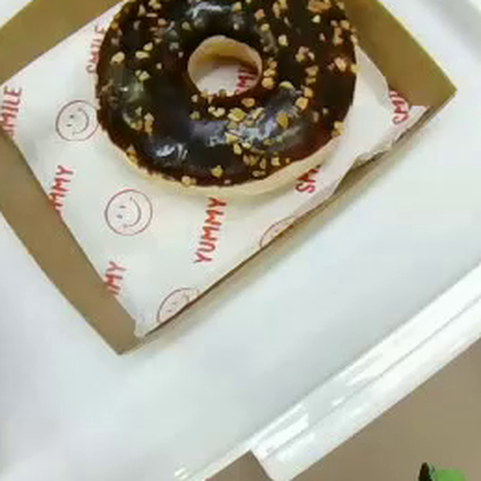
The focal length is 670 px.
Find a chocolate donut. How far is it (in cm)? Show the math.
Pixel: (255, 13)
Opposite edges: (99, 59), (354, 91)
Size in pixels = √((354 - 99)² + (91 - 59)²) = 257 px
Physical size ≈ 8.9 cm
Distance = focal length × physical size / size in pixels = 670 × 8.9 / 257 = 23.2 cm
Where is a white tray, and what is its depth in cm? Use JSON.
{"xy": [309, 344], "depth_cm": 23.2}
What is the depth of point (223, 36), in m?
0.23
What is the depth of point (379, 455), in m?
0.23
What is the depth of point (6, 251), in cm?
26.3
